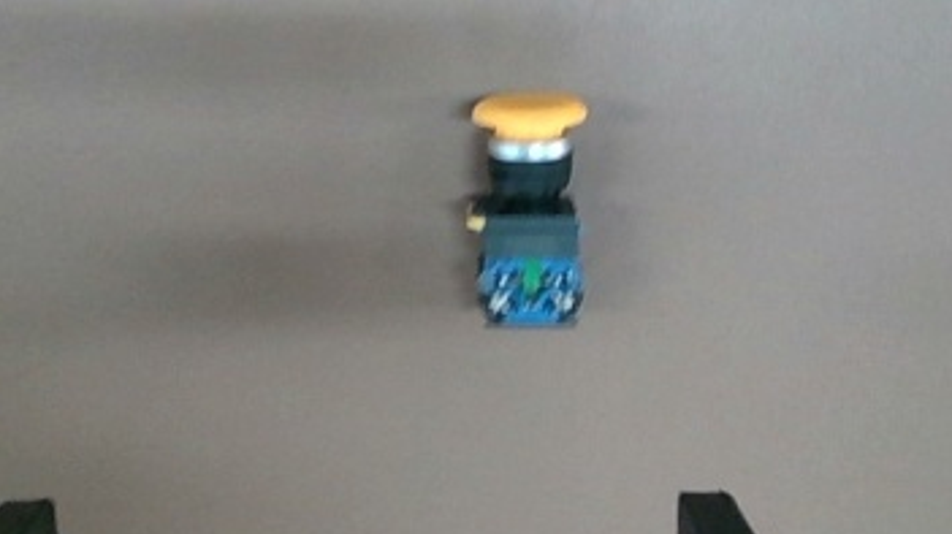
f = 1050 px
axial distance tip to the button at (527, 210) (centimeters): 20.4
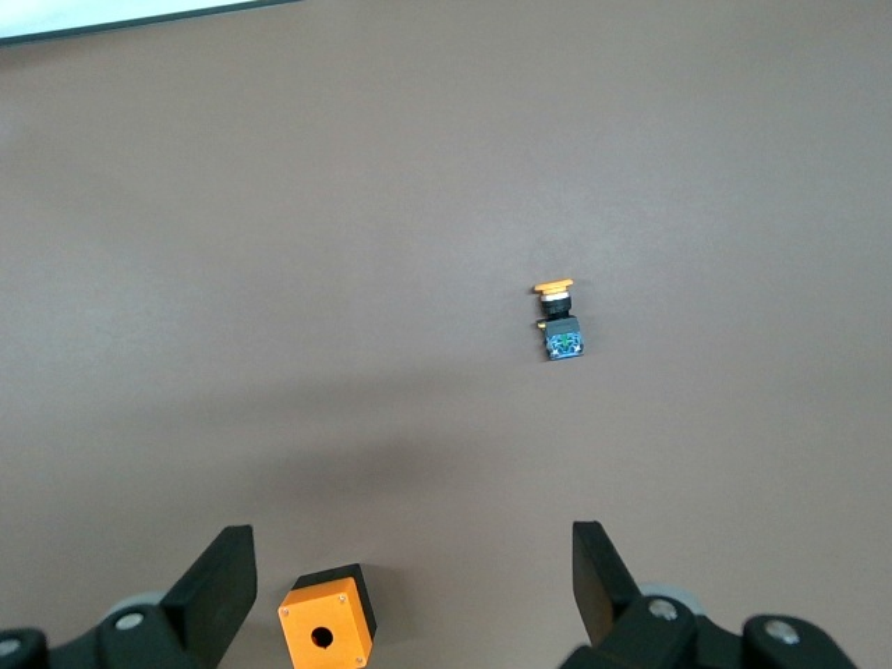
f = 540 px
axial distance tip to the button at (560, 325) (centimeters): 37.5
